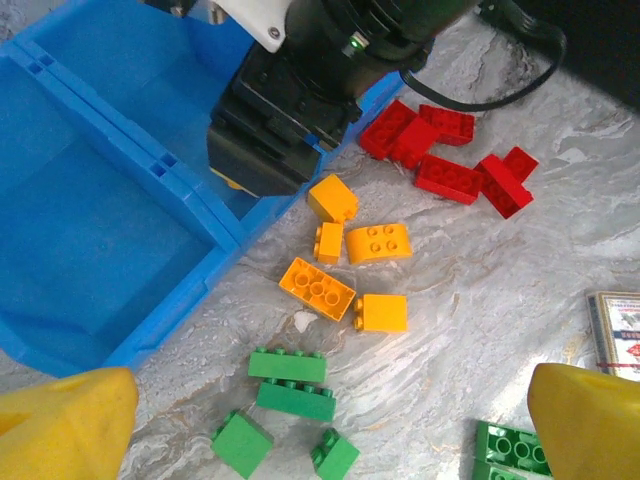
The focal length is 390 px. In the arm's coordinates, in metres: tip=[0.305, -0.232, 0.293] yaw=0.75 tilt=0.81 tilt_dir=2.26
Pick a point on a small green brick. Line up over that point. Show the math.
Small green brick: at (283, 395)
Going straight down, the gripper lands at: (309, 389)
Error right in the picture ≈ -0.021 m
Error up in the picture ≈ -0.005 m
Picture right, in the arm's axes = (cos(yaw), sin(yaw)) = (cos(0.75), sin(0.75)) = (0.732, 0.682)
Picture up, in the arm's axes = (-sin(yaw), cos(yaw)) = (-0.682, 0.732)
Move = error right · picture right + error up · picture up = -0.021 · (0.732, 0.682) + (-0.005) · (-0.682, 0.732) = (-0.012, -0.018) m
Goal = tip + move = (0.305, -0.232) + (-0.012, -0.018) = (0.293, -0.250) m
Distance to move = √((-0.012)² + (-0.018)²) = 0.022 m
Already lined up (within 0.02 m)? 0.022 ≥ 0.02, so no
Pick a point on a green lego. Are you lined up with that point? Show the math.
Green lego: at (241, 442)
Going straight down, the gripper lands at: (309, 389)
Error right in the picture ≈ -0.052 m
Error up in the picture ≈ -0.040 m
Picture right, in the arm's axes = (cos(yaw), sin(yaw)) = (cos(0.75), sin(0.75)) = (0.732, 0.682)
Picture up, in the arm's axes = (-sin(yaw), cos(yaw)) = (-0.682, 0.732)
Move = error right · picture right + error up · picture up = -0.052 · (0.732, 0.682) + (-0.040) · (-0.682, 0.732) = (-0.011, -0.065) m
Goal = tip + move = (0.305, -0.232) + (-0.011, -0.065) = (0.294, -0.297) m
Distance to move = √((-0.011)² + (-0.065)²) = 0.066 m
Lined up (within 0.02 m)? 0.066 ≥ 0.02, so no
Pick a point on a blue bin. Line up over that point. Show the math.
Blue bin: at (123, 230)
Going straight down, the gripper lands at: (309, 389)
Error right in the picture ≈ -0.183 m
Error up in the picture ≈ 0.142 m
Picture right, in the arm's axes = (cos(yaw), sin(yaw)) = (cos(0.75), sin(0.75)) = (0.732, 0.682)
Picture up, in the arm's axes = (-sin(yaw), cos(yaw)) = (-0.682, 0.732)
Move = error right · picture right + error up · picture up = -0.183 · (0.732, 0.682) + 0.142 · (-0.682, 0.732) = (-0.231, -0.021) m
Goal = tip + move = (0.305, -0.232) + (-0.231, -0.021) = (0.074, -0.253) m
Distance to move = √((-0.231)² + (-0.021)²) = 0.232 m
Already lined up (within 0.02 m)? 0.232 ≥ 0.02, so no
